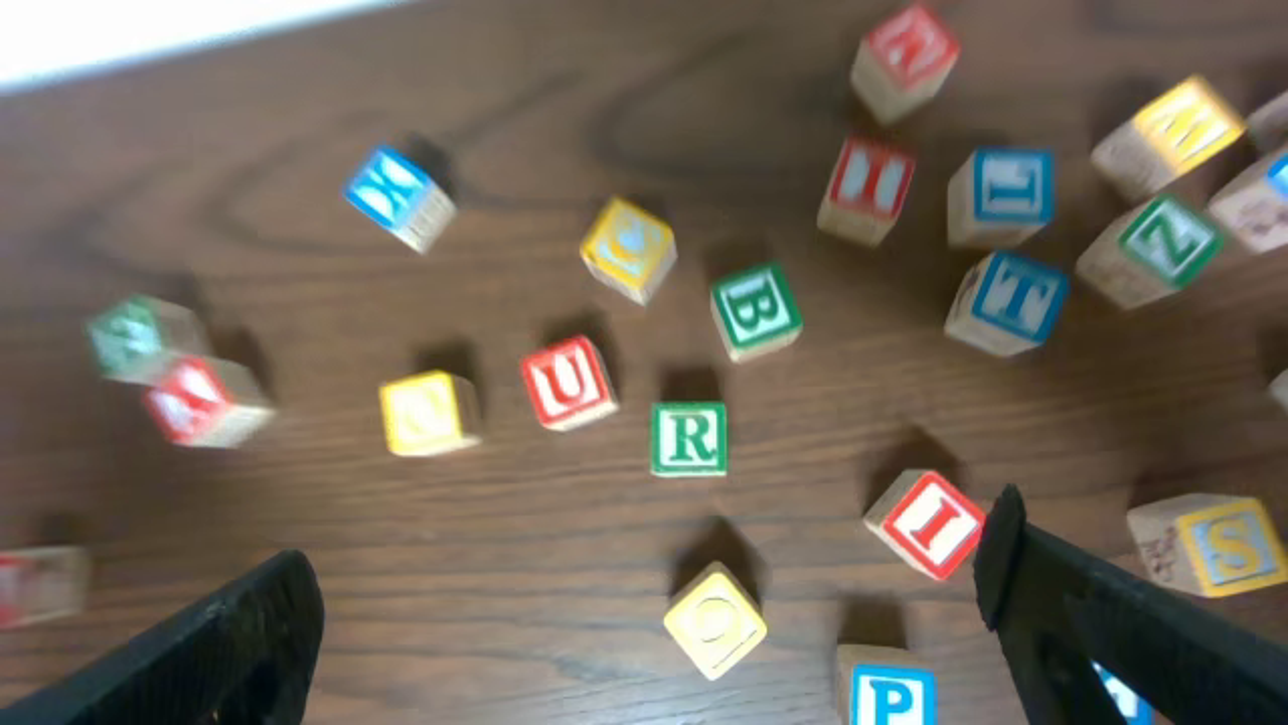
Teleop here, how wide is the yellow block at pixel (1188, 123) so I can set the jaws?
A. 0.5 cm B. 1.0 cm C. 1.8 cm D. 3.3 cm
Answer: D.
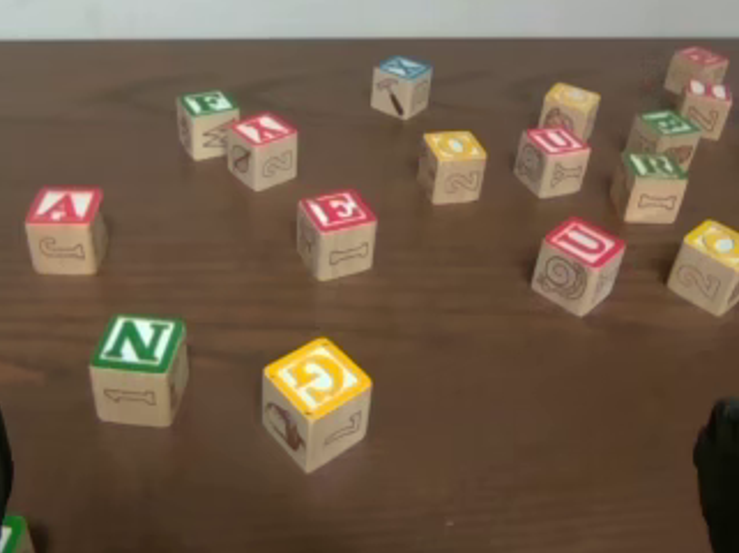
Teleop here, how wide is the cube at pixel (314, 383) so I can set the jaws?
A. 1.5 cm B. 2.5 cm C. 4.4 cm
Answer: C.
